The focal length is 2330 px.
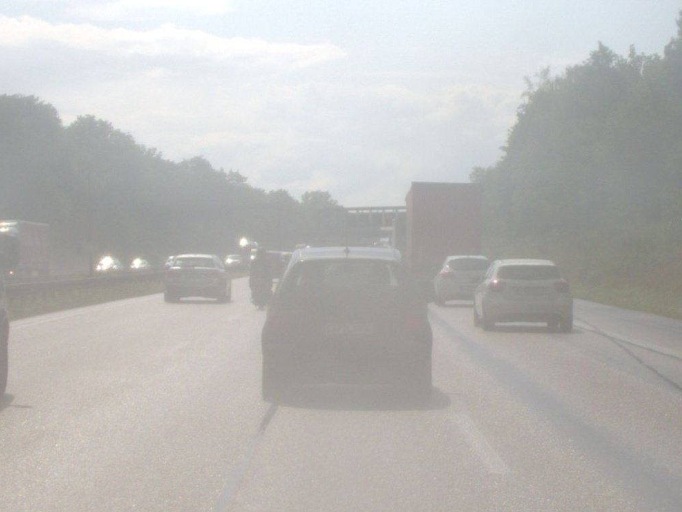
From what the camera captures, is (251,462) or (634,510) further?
(251,462)

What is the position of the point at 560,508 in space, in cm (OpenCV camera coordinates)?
(128, 146, 1352)

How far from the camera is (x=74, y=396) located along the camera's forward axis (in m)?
23.6

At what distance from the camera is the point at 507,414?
21.2m

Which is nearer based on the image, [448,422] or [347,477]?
[347,477]

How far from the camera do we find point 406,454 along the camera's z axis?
1748 cm

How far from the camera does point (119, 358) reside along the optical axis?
31.6 m

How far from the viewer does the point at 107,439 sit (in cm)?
1819

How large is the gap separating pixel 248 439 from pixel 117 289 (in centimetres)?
5139

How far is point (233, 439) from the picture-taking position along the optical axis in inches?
722

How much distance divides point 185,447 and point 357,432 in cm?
211

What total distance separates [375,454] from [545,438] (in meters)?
1.96

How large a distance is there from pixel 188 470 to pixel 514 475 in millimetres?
2199

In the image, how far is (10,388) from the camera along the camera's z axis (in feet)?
77.2

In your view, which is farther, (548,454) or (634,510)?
(548,454)

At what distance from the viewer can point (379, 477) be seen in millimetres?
15454

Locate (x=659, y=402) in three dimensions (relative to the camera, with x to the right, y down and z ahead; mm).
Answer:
(3206, 1461, 23336)

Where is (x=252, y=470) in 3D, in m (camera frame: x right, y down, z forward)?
(-0.62, 1.48, 16.19)

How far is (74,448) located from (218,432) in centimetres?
199

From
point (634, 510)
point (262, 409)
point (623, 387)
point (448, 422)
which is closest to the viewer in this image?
point (634, 510)

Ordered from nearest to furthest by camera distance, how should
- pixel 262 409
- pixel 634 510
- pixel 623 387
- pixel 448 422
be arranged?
pixel 634 510 → pixel 448 422 → pixel 262 409 → pixel 623 387

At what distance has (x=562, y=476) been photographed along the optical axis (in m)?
15.6

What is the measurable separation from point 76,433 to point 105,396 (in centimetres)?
481
